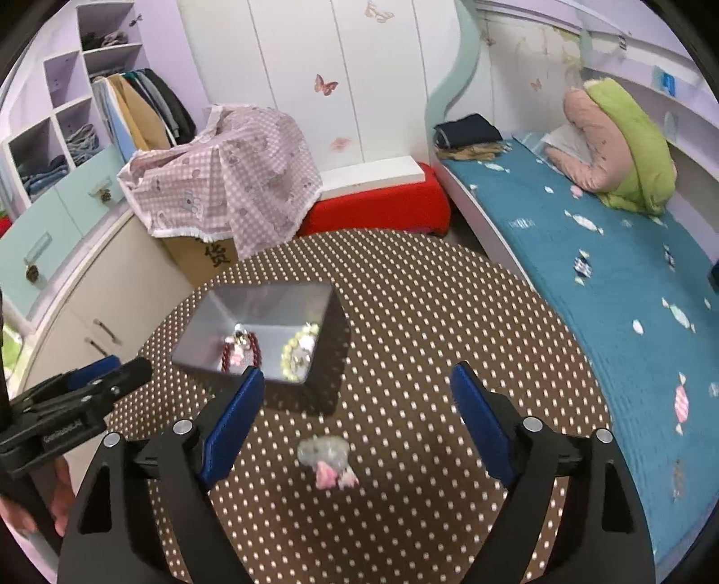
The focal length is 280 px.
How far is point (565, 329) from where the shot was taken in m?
0.222

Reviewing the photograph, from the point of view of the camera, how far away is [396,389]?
229 mm

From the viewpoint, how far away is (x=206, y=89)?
103.3 centimetres

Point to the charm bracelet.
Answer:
(326, 458)

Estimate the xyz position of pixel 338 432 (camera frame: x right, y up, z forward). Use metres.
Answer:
(-0.013, -0.111, 0.212)

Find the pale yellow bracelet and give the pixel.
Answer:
(299,351)

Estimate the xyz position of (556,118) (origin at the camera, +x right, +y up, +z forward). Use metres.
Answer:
(1.281, 1.145, 1.126)

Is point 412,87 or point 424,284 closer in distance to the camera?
point 424,284

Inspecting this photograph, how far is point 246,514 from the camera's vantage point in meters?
0.168

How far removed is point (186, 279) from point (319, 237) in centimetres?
98.8

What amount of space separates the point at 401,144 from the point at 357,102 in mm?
360

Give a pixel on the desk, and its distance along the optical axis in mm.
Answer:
(450,315), 269 mm

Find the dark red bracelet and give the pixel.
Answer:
(256,353)

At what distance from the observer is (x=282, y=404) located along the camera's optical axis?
21.7 cm

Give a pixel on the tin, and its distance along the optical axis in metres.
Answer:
(265, 301), 0.271 metres

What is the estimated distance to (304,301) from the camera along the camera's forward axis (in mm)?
259

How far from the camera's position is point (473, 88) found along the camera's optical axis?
111.2cm

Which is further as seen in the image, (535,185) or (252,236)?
(535,185)

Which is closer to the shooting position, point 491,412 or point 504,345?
point 491,412

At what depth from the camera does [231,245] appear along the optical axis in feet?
3.190

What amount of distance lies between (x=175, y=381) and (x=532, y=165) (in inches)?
61.70

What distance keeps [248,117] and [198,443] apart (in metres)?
1.357
